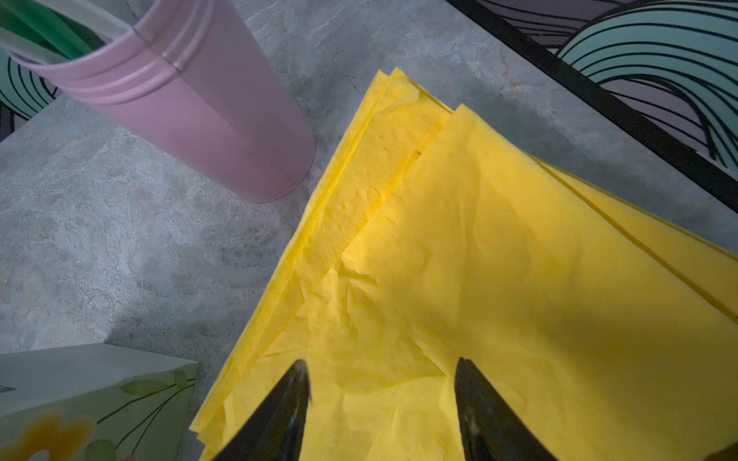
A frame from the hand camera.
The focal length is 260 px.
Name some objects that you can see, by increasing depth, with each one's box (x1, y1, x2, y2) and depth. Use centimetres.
1. pink plastic cup: [14, 0, 315, 202], 13.7 cm
2. yellow folded cloth: [192, 71, 738, 460], 14.2 cm

